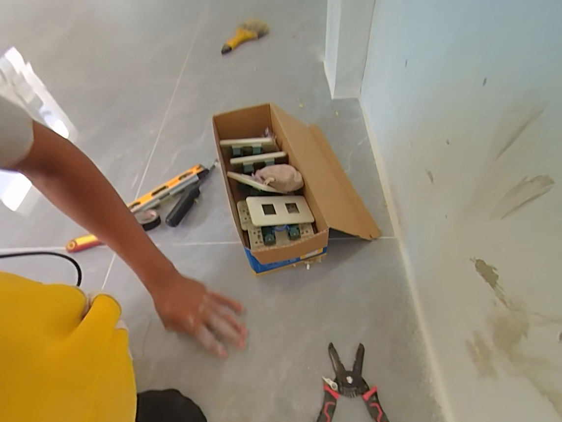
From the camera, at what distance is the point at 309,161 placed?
677 millimetres

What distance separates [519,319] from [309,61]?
102.4cm

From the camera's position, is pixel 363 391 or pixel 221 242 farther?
pixel 221 242

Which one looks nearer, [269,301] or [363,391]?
[363,391]

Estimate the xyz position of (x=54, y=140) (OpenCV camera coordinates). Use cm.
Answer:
(-27.3, -8.5, 35.4)

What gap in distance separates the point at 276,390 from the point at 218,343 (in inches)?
4.28

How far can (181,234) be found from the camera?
23.26 inches

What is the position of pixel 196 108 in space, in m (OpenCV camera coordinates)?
(-0.252, -0.305, 0.877)

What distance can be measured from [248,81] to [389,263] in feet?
2.604

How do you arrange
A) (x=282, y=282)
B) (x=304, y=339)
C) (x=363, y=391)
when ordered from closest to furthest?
(x=363, y=391) < (x=304, y=339) < (x=282, y=282)

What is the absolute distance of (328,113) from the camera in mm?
804

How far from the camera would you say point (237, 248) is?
55.7cm

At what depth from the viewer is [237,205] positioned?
1.975 feet

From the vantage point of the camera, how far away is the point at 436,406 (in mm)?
402

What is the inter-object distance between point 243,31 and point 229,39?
8.5 centimetres

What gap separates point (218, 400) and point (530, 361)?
1.215 feet

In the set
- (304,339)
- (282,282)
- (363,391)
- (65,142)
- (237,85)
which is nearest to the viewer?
(65,142)

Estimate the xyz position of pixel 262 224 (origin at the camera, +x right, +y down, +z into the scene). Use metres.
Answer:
(-0.033, 0.023, 0.515)

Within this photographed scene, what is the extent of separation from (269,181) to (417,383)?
1.278 feet

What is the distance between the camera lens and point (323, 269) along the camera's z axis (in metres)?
0.530

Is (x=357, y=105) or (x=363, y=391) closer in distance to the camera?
(x=363, y=391)

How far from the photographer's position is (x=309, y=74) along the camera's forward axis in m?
0.978

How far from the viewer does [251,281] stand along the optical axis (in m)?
0.523
